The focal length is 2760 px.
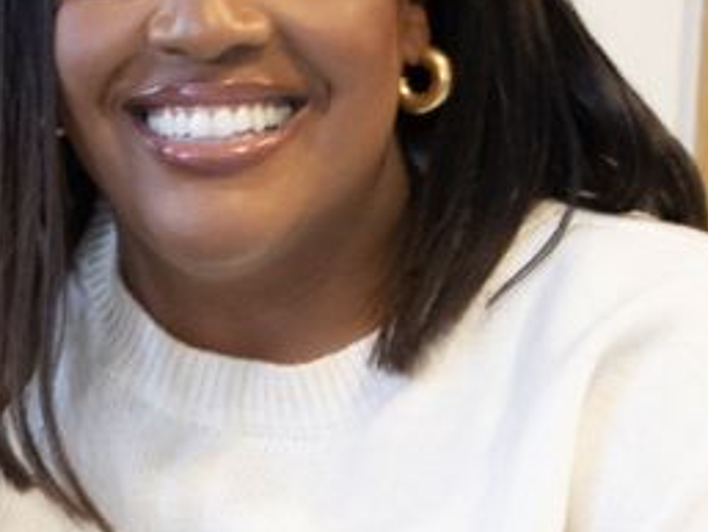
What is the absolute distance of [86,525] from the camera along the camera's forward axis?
1690 millimetres

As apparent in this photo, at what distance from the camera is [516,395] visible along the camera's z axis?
164 centimetres

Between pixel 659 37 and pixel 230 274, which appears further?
pixel 659 37

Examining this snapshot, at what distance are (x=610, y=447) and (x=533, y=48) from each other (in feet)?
0.92

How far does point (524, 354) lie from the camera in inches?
65.0

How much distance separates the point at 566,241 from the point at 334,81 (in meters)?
0.18

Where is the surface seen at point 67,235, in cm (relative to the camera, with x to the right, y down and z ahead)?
(-19, -2, 178)

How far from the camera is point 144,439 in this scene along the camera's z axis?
1.71 meters

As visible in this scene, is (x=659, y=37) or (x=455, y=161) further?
(x=659, y=37)

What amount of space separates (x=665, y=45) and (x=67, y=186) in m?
1.46

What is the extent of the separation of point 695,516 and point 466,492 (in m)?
0.15

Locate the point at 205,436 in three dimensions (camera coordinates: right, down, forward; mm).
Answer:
(-92, 105, 1696)

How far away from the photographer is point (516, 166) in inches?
68.1

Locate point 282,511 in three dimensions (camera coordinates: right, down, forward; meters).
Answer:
(-0.04, 0.15, 1.66)

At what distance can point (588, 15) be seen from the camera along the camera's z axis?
3109 mm

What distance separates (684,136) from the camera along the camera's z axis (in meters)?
3.14

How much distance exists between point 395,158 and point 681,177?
0.19 m

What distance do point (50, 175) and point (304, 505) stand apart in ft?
0.86

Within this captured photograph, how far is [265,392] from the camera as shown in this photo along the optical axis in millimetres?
1694

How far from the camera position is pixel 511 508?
160 cm
